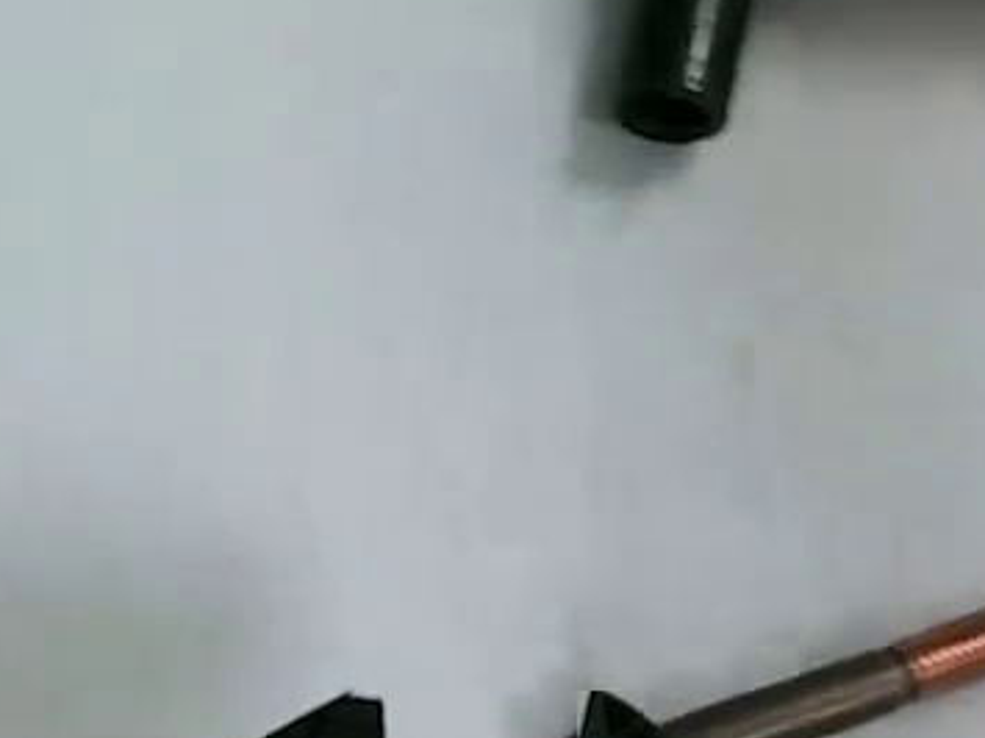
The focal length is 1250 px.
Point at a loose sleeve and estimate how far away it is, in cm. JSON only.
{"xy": [697, 18], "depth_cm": 18.2}
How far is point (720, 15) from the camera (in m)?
0.182
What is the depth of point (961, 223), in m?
0.192
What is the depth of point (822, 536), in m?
0.187
